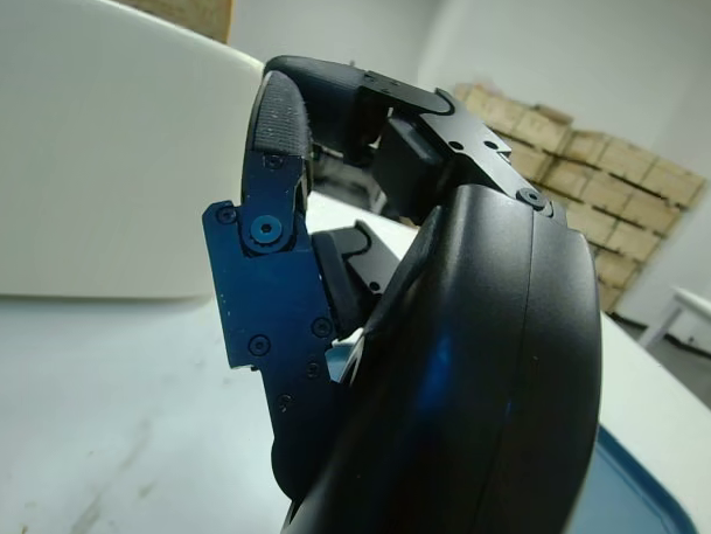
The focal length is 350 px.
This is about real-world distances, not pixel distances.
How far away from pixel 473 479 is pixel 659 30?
13.162 feet

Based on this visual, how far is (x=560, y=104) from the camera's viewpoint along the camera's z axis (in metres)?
2.94

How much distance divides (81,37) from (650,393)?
61.1 centimetres

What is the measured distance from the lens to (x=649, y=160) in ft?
8.51

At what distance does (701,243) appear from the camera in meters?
2.72

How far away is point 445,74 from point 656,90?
1.71m

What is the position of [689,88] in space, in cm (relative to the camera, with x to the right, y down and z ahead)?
(270.0, -144.5, 278.3)

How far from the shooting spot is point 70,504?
12.8cm

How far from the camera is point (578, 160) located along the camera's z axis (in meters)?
2.75

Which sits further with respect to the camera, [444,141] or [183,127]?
[183,127]

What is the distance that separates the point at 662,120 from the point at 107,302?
13.068 ft

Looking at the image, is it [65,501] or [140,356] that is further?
[140,356]

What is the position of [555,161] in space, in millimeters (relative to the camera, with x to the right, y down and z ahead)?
(1642, -864, 2907)

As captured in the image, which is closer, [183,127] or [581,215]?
[183,127]

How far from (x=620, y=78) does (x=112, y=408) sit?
3.84 meters

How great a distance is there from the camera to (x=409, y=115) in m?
0.10

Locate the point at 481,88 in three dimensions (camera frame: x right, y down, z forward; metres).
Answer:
(1.002, -1.420, 2.807)

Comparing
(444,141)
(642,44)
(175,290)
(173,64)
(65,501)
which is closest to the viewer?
(444,141)

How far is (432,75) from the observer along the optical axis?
2.99 m

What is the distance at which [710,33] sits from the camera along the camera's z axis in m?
2.64

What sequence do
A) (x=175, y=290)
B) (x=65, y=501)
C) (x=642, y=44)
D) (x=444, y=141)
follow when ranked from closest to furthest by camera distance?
(x=444, y=141) < (x=65, y=501) < (x=175, y=290) < (x=642, y=44)

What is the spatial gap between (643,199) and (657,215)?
18.5 cm

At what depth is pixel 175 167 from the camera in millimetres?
197
